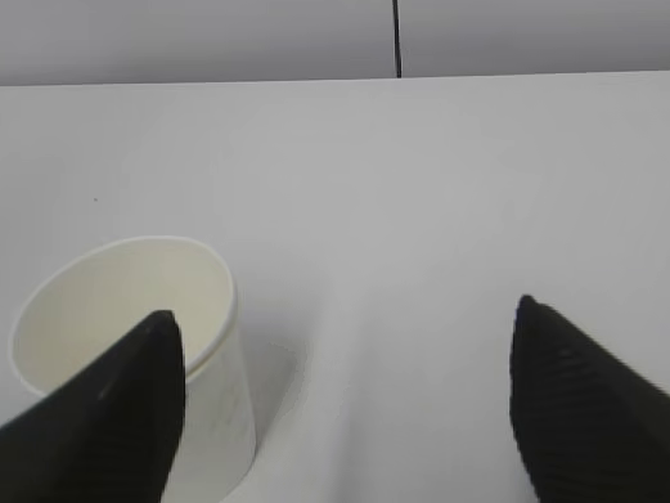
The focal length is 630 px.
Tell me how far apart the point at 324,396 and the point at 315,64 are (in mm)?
338

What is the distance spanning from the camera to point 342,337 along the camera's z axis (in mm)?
311

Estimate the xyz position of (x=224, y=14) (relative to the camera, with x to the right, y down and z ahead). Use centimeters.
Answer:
(-9.1, -19.5, 51.4)

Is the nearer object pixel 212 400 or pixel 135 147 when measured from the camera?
pixel 212 400

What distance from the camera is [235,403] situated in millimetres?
230

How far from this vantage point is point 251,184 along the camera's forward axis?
41.4cm

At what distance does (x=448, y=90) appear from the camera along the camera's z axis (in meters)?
0.475

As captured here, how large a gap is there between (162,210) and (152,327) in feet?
1.011

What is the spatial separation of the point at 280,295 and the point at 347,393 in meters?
0.073

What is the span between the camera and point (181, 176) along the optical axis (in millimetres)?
431

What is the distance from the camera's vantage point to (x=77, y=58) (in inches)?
21.97

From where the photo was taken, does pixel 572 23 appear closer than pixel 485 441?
No

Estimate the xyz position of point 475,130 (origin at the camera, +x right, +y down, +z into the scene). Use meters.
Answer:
(0.097, -0.084, 0.430)

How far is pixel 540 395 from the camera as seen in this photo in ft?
0.354

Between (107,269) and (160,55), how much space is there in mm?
362

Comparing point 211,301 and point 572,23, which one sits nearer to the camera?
point 211,301

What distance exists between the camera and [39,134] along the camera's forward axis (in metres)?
0.497
